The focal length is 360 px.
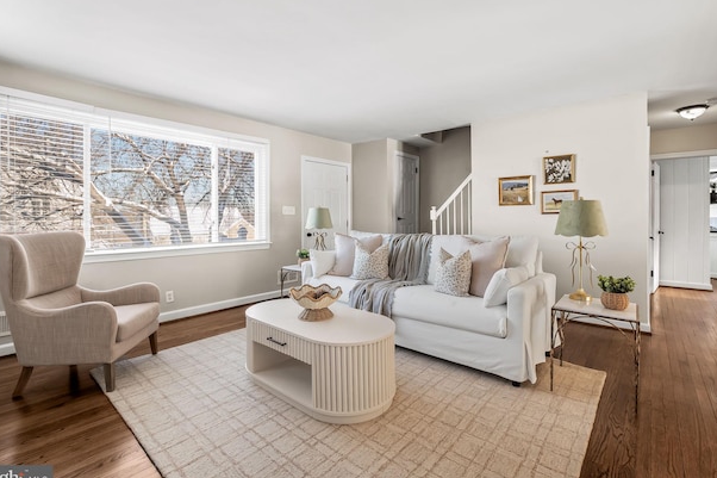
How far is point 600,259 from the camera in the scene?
3.86 meters

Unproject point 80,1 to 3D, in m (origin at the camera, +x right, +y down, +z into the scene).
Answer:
(-1.60, -1.37, 2.02)

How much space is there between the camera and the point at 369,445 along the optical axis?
1752mm

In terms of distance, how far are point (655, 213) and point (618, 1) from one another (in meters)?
4.81

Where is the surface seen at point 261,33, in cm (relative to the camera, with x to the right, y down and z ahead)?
(-66, -139, 240)

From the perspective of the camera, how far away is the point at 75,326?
2.19 meters

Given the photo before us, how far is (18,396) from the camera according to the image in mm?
2190

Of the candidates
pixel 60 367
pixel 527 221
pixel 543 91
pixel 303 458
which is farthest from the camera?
pixel 527 221

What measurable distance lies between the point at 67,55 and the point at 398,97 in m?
2.84

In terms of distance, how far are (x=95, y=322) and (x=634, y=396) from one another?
3406 mm

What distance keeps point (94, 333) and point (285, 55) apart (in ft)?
7.65

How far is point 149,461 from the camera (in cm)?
164

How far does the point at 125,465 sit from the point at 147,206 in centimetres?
273

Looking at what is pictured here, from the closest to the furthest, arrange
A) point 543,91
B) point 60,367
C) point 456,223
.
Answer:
point 60,367 < point 543,91 < point 456,223

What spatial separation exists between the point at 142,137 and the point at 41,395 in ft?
8.16

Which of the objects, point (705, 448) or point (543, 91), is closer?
point (705, 448)

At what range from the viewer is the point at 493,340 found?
245 cm

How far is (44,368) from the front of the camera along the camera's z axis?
2.64 m

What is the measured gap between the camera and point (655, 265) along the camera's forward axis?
18.5ft

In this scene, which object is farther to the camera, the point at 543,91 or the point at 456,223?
the point at 456,223

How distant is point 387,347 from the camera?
81.2 inches

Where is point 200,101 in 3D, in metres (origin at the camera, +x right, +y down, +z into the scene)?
(-1.71, -1.48, 3.80)
